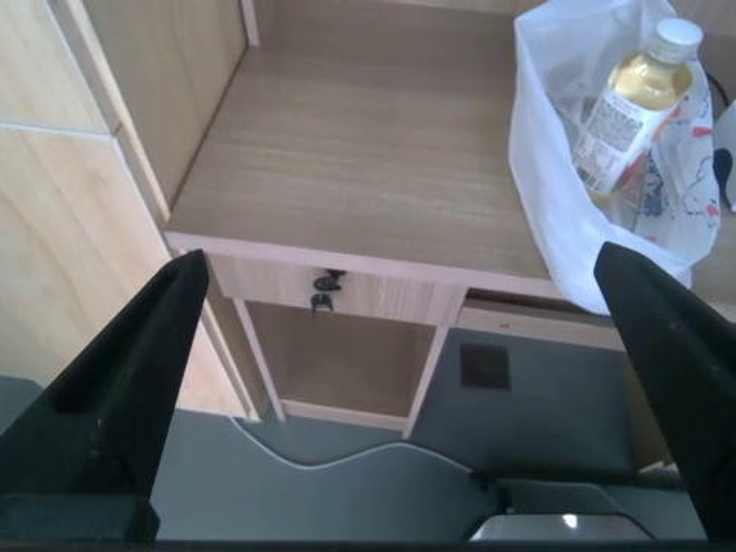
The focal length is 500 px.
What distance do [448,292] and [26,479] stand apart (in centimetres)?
49.7

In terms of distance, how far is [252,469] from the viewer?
104.0 centimetres

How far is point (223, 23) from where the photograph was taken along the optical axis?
0.591m

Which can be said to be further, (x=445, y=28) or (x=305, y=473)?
(x=305, y=473)

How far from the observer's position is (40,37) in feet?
1.131

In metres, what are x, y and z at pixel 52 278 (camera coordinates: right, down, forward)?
(-0.393, 0.003, 0.623)

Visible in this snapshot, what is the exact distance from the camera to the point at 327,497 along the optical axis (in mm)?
1019

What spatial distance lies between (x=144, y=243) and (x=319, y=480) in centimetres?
68.8

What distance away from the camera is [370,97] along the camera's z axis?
0.629 m

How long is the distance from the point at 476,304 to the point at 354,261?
0.529 feet

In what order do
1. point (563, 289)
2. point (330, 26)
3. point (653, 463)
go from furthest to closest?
point (653, 463) → point (330, 26) → point (563, 289)

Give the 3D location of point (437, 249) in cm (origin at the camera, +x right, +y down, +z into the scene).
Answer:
(6.6, -2.5, 50.2)

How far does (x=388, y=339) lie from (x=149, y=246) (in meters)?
0.629

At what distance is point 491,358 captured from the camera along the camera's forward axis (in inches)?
47.51

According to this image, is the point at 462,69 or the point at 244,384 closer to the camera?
the point at 462,69

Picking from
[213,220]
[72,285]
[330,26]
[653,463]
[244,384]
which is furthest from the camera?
[653,463]

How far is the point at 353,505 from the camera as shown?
1014mm

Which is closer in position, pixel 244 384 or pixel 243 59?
pixel 243 59

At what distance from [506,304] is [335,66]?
1.202 feet

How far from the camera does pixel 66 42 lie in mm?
347

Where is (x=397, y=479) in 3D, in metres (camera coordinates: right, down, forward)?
(0.058, 0.416, 1.046)

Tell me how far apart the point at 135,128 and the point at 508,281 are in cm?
36.1

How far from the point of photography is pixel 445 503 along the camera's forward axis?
1.026 m
